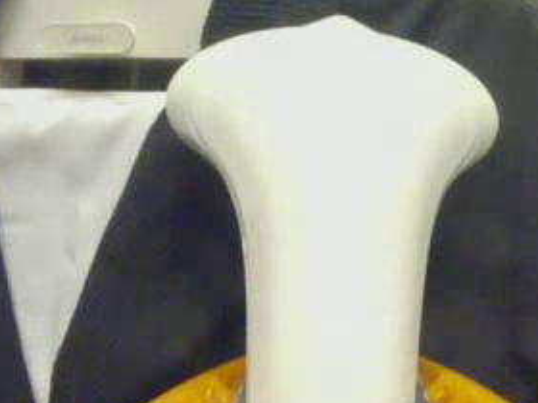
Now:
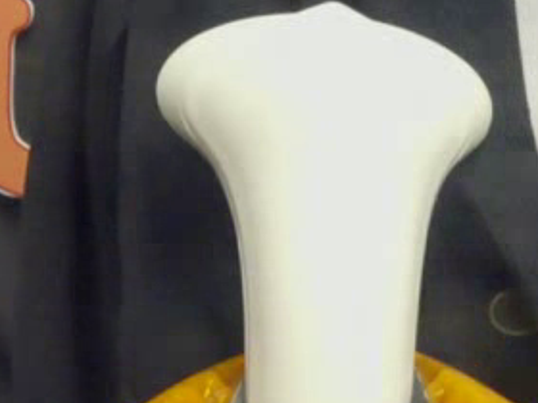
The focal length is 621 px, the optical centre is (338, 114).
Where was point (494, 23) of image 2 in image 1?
out of view
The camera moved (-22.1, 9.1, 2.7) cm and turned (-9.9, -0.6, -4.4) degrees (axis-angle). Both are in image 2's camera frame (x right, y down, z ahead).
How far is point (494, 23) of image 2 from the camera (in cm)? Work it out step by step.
Same point in image 1: out of view, so can't triangulate
Estimated depth ≈ 21.0 cm
